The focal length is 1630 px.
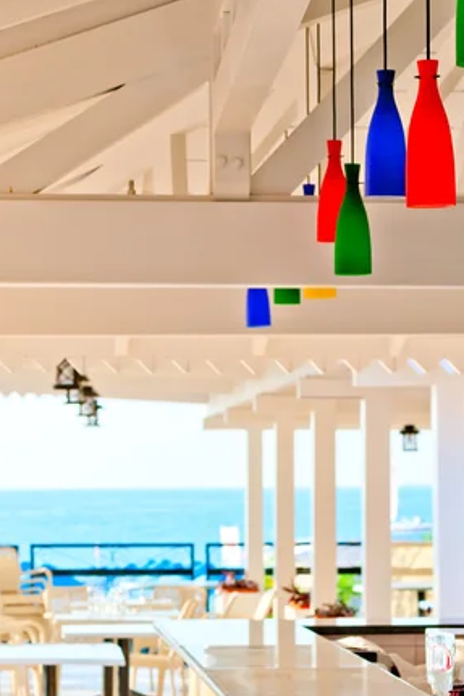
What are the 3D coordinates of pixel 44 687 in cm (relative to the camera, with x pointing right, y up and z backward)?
(-112, -203, -976)

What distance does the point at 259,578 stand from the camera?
17.2m

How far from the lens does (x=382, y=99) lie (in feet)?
14.7

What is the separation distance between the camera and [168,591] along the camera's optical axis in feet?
48.0

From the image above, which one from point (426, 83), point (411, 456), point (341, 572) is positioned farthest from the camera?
point (411, 456)

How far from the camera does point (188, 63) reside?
258 inches

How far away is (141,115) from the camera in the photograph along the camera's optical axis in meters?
6.72

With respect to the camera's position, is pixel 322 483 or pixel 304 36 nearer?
pixel 304 36

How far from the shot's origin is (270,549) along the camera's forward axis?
28400 millimetres

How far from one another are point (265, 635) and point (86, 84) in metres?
2.28

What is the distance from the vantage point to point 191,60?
258 inches

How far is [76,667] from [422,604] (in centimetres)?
408

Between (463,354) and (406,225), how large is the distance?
5397mm

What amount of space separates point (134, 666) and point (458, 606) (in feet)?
8.18

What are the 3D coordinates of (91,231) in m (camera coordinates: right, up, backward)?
(-0.56, 0.47, -6.51)

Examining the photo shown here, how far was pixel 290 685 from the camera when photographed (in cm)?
466

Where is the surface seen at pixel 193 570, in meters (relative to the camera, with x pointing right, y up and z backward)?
(-0.45, -2.61, -19.10)

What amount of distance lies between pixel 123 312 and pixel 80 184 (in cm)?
131

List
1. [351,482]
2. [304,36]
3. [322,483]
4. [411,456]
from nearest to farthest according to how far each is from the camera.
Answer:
[304,36] → [322,483] → [411,456] → [351,482]

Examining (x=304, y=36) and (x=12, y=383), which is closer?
(x=304, y=36)

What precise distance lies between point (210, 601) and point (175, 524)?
5467 cm

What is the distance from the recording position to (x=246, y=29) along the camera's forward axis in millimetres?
4661

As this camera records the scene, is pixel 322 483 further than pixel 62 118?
Yes
